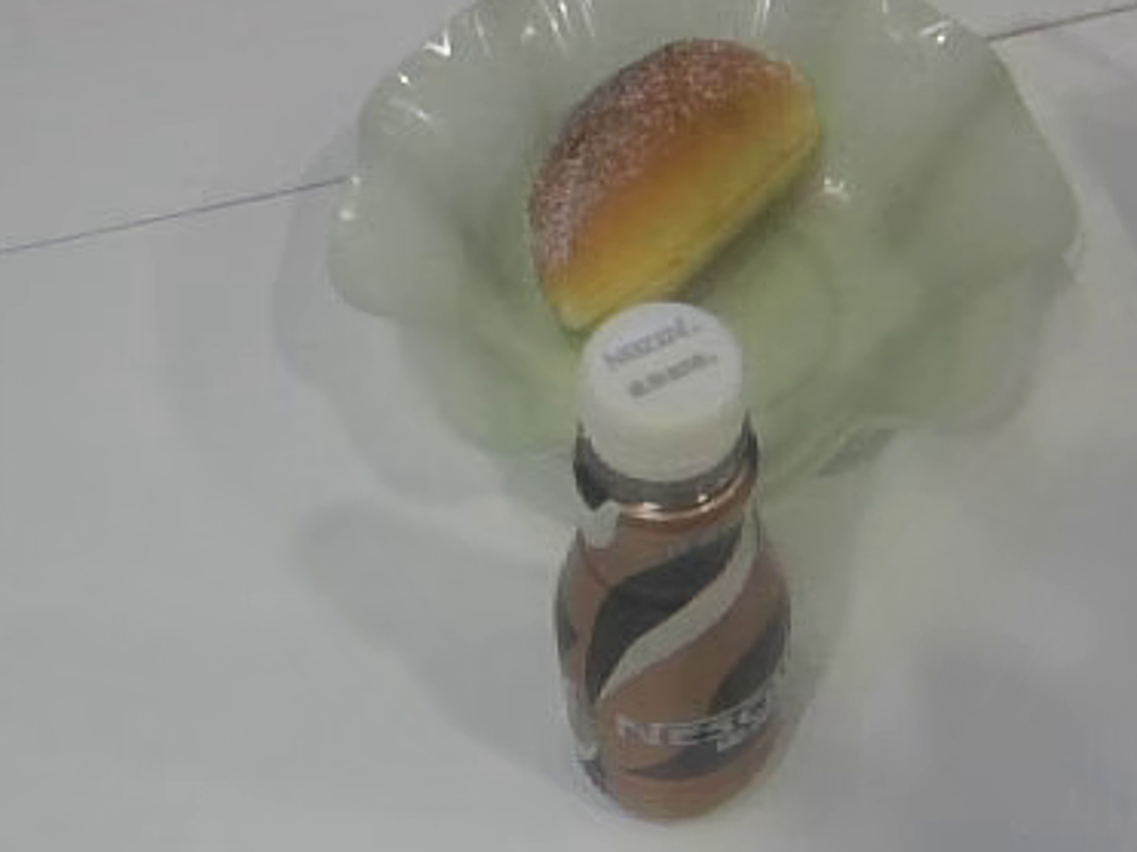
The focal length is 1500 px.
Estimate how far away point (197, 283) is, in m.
0.508
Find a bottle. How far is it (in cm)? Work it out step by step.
Pixel: (672, 611)
Edges: (568, 560), (773, 560)
Size in the image = 773 - 568 = 205 px
Real size ≈ 4.5 cm
Depth = focal length · real size / size in the image = 1500 · 4.5 / 205 = 32.9 cm
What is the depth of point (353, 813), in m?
0.414
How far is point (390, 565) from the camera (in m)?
0.453
